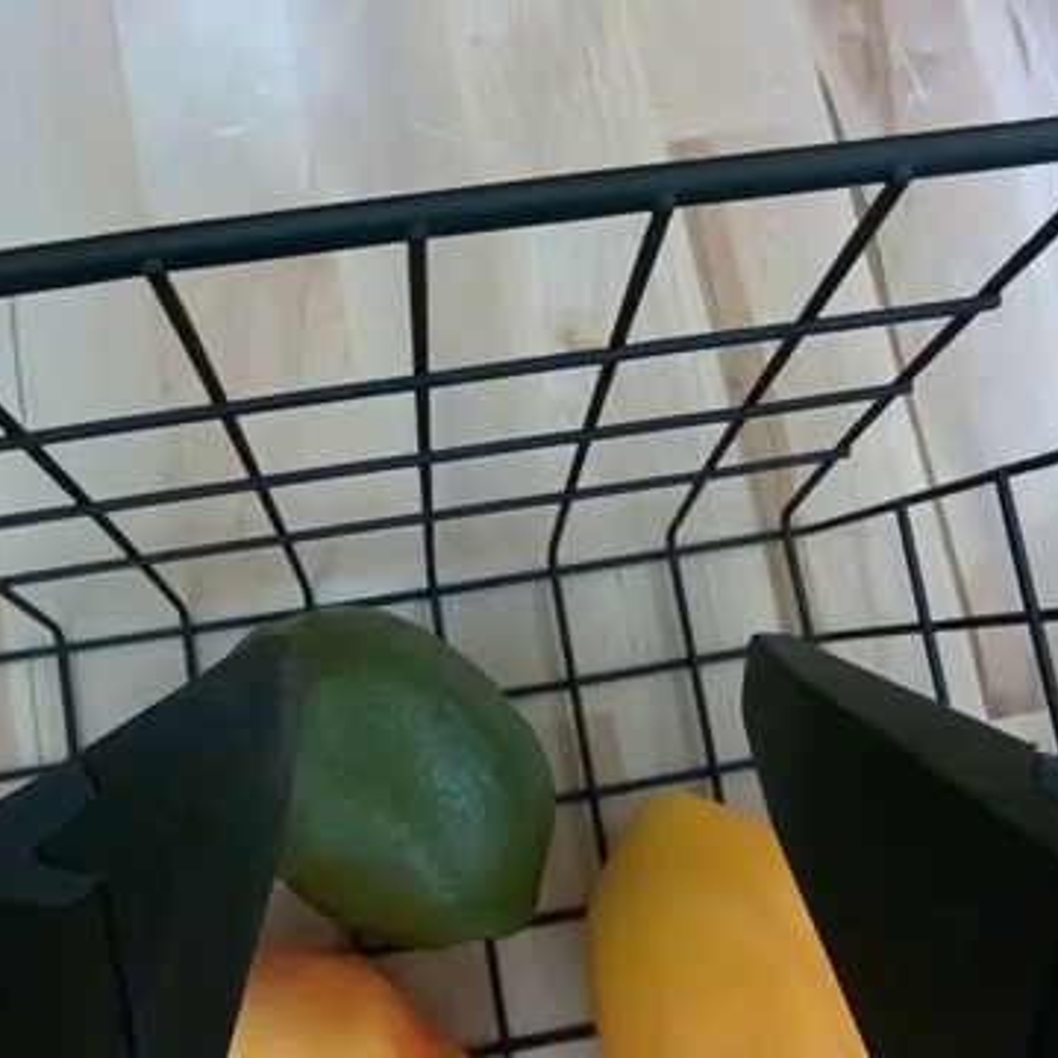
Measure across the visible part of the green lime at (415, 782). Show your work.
True span: about 5.8 cm
Endpoints: (412, 625), (420, 948)
Span in the image = sqrt((420 - 412)^2 + (948 - 625)^2) = 323 px
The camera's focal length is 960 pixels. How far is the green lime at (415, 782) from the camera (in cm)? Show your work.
Distance = focal length * true span / span in the image = 960 * 5.8 / 323 = 17.2 cm
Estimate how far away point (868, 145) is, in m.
0.106
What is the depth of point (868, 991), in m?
0.083
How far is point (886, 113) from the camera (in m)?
0.243
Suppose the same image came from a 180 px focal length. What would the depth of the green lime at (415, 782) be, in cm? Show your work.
Distance = focal length * true span / span in the image = 180 * 5.8 / 323 = 3.2 cm
